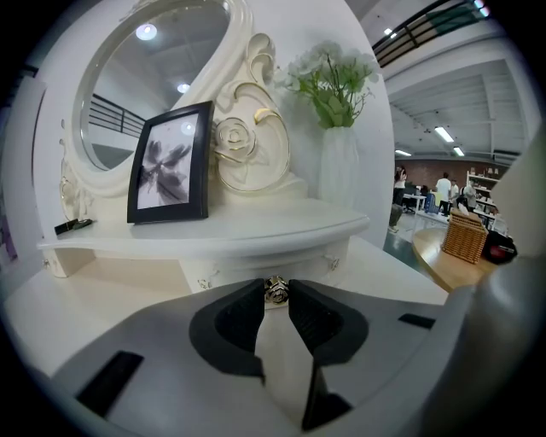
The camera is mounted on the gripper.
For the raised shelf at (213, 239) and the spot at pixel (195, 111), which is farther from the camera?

spot at pixel (195, 111)

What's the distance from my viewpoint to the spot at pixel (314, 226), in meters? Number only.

0.097

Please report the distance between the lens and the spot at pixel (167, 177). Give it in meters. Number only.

0.116

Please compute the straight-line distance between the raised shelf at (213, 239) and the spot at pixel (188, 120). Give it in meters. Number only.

0.156

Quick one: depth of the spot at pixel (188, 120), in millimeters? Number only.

121

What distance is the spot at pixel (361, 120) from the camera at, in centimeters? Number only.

23.2

